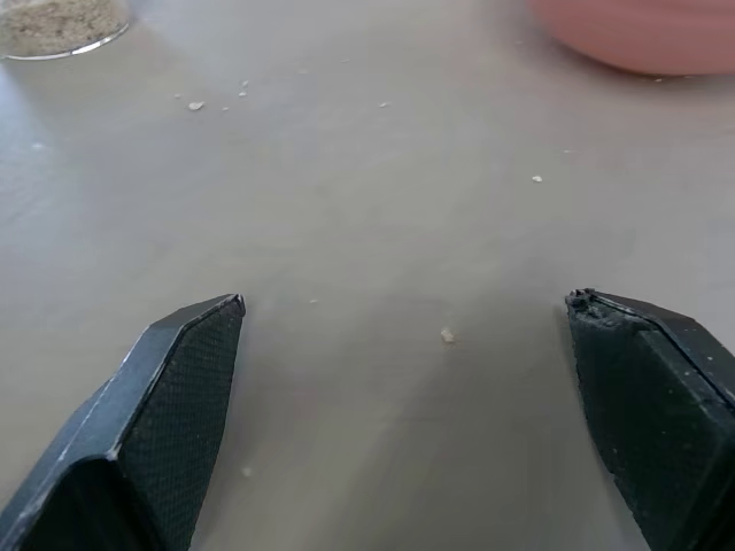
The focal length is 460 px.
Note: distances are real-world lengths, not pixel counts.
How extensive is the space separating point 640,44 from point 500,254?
86 millimetres

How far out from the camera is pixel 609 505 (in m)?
0.08

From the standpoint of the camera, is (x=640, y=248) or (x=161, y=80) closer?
(x=640, y=248)

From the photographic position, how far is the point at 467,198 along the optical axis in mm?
125

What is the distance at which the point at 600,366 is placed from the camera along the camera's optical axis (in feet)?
0.27

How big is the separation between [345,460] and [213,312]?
3.8cm

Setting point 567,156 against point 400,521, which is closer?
point 400,521

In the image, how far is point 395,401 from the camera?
0.308ft

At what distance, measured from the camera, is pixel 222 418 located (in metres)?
0.08

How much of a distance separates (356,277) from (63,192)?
0.10 metres

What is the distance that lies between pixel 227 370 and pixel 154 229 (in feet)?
0.20

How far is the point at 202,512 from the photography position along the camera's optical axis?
8.2 cm

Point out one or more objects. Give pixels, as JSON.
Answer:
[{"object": "bowl", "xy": [643, 35]}]

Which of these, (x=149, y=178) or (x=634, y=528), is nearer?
(x=634, y=528)

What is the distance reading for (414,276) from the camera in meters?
0.11

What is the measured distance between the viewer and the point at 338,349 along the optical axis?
0.10 m

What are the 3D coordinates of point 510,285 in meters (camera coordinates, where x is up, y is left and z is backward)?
(-0.002, -0.035, -0.108)

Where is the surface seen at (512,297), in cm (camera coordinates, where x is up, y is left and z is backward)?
(-0.5, -3.5, -10.6)
